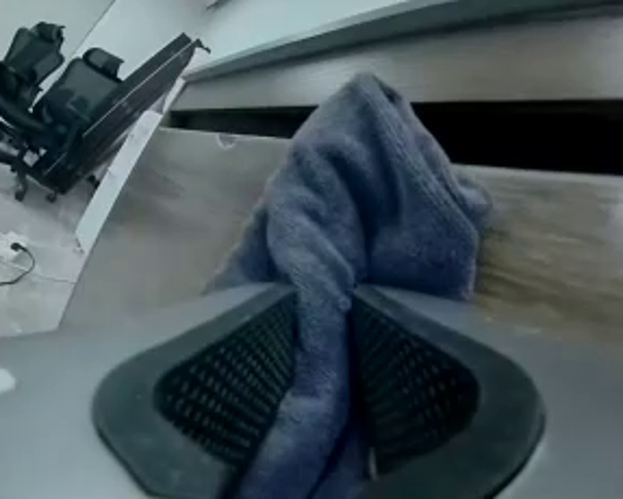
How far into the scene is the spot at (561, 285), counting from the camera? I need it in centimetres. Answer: 8.4 centimetres
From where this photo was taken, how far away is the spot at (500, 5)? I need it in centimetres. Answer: 10.7 centimetres
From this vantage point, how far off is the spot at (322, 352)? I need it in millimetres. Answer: 116 millimetres
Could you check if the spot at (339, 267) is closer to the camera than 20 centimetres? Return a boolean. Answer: true
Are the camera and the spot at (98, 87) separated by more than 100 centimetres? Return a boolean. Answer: true
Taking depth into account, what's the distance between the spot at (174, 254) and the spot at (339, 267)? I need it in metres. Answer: 0.186 metres
